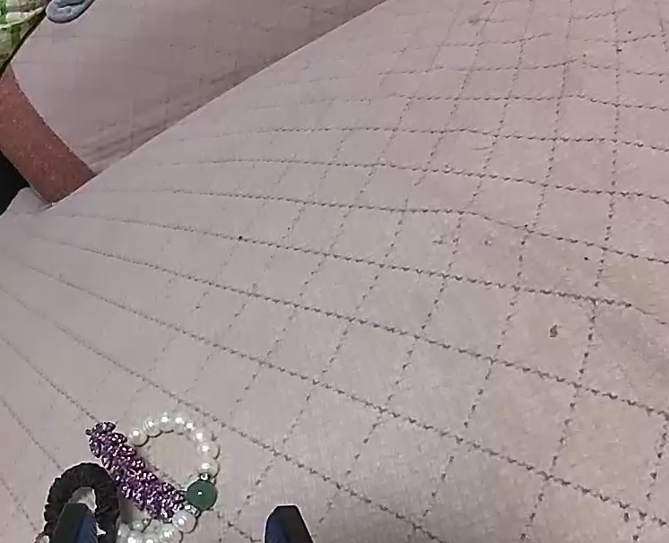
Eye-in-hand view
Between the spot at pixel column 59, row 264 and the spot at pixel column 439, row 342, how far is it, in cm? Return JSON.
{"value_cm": 36.0}
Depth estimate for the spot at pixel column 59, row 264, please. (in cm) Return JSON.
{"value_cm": 44.0}
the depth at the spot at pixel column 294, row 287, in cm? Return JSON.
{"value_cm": 27.9}
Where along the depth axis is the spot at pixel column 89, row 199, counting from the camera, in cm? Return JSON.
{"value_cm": 52.3}
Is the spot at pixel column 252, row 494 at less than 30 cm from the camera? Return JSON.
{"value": true}
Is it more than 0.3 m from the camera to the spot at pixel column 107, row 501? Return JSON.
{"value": false}
